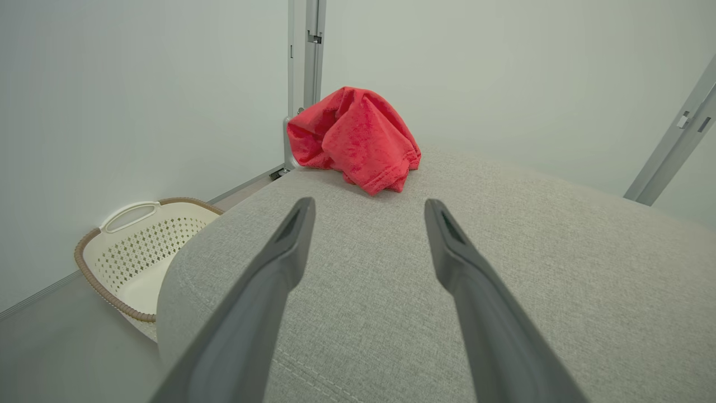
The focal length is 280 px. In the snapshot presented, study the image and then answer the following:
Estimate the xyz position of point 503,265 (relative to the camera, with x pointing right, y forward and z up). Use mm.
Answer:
(144, 266, -73)

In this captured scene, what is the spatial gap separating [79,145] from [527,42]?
964mm

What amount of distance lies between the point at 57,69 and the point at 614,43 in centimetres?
106.3

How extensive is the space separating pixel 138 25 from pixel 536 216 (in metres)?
0.713

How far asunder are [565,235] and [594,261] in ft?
0.130

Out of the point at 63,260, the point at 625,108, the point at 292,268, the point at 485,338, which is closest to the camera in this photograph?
the point at 485,338

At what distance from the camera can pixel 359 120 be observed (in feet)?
1.032

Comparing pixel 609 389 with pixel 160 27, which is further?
pixel 160 27

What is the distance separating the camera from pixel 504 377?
0.053 metres

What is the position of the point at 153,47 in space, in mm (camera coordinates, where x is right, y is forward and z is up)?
(-388, 501, 275)

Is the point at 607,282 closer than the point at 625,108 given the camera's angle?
Yes

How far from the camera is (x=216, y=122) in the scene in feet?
2.234

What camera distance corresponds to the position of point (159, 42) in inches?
19.97

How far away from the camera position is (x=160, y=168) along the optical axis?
59.4 centimetres

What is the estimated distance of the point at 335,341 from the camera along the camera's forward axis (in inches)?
8.14

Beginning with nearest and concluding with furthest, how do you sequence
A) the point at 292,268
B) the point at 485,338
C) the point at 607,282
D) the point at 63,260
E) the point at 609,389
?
the point at 485,338 < the point at 292,268 < the point at 609,389 < the point at 607,282 < the point at 63,260

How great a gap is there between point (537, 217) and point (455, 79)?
551mm

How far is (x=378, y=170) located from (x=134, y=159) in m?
0.525

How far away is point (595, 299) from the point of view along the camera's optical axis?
241 mm

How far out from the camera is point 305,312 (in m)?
0.221

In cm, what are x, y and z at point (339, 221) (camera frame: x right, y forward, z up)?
(-2.0, 30.1, -3.3)

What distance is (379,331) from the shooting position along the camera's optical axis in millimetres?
212
